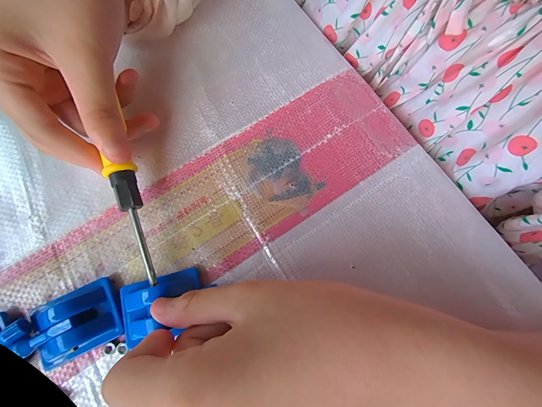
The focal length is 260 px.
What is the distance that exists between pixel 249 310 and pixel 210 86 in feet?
0.512

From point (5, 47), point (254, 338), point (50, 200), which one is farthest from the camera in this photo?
point (50, 200)

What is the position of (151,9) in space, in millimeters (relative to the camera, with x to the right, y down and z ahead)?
(-73, -118, 159)

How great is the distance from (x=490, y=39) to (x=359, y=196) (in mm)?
109

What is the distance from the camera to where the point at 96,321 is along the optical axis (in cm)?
14.1

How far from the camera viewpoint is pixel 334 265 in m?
0.156

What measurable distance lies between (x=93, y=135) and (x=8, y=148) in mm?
96

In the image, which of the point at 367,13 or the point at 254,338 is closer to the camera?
the point at 254,338

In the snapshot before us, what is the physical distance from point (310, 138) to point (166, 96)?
106 millimetres

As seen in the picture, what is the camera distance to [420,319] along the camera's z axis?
10.4cm

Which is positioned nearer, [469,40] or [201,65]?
[469,40]

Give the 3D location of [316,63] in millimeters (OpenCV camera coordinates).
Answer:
(34, -103, 192)

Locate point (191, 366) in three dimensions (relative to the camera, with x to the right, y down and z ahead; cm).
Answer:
(-2.7, 5.5, 8.8)

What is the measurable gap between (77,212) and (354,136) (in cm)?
18.7

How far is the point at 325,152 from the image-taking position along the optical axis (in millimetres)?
176

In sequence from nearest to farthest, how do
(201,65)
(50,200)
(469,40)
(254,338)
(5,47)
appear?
(254,338)
(5,47)
(469,40)
(50,200)
(201,65)

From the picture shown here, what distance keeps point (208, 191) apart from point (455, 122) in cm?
16.6

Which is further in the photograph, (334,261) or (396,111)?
(396,111)

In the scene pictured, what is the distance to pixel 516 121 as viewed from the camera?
14.8 cm

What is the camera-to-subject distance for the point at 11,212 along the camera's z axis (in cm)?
16.5

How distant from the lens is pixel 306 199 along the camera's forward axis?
0.554 feet

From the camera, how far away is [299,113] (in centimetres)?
18.2

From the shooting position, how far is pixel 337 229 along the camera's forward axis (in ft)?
0.533
